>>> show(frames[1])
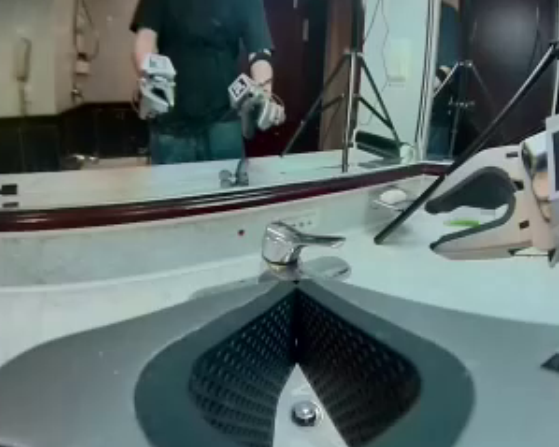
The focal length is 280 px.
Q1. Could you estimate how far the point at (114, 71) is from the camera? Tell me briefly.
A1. About 1735 mm.

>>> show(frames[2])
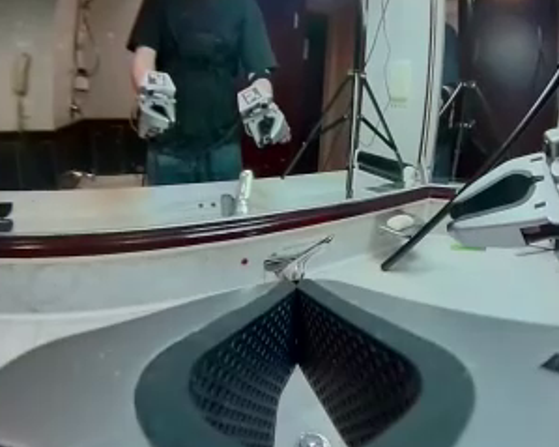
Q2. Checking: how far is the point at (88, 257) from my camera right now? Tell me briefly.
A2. Roughly 368 mm.

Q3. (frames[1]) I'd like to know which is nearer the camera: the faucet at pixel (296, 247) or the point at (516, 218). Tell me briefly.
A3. The point at (516, 218), by the look of it.

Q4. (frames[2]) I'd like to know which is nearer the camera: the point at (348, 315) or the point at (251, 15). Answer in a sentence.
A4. The point at (348, 315) is closer to the camera.

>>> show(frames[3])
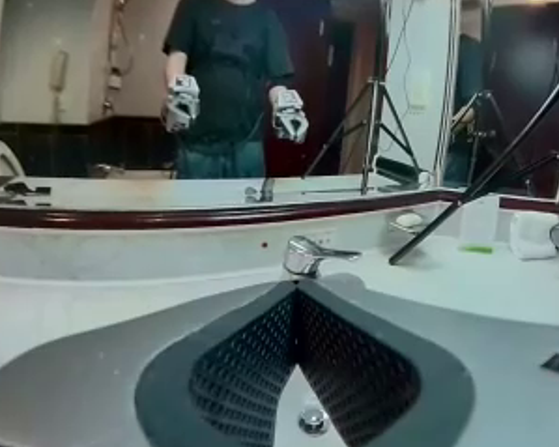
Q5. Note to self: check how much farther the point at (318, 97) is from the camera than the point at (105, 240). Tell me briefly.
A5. Something like 1516 mm.

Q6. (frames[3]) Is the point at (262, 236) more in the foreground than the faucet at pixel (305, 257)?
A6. nope

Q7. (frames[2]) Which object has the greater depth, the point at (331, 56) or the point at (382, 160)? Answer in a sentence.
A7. It would be the point at (331, 56).

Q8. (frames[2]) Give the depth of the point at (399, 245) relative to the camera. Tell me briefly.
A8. Roughly 628 mm.

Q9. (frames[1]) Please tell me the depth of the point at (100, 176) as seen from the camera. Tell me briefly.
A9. Close to 822 mm.

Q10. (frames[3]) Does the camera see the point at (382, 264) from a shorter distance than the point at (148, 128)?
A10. yep

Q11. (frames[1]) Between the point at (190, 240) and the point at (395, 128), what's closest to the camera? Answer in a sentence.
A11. The point at (190, 240) is nearer.

